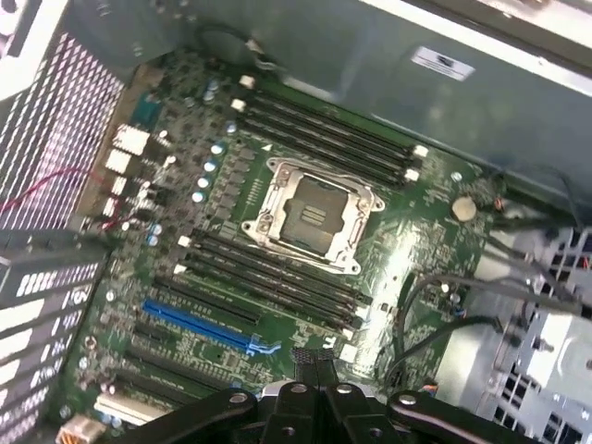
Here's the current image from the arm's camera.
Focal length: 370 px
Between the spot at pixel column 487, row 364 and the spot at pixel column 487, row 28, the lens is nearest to the spot at pixel column 487, row 28.
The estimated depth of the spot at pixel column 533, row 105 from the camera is eight inches.
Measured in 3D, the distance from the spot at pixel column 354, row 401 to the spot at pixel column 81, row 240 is ten inches.
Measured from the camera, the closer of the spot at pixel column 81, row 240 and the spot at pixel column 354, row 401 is the spot at pixel column 354, row 401.
